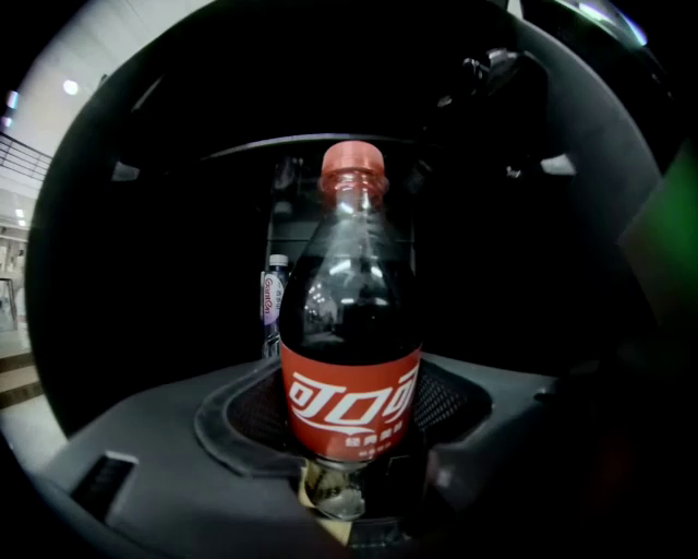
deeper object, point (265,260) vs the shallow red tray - Can't see any shallow red tray.
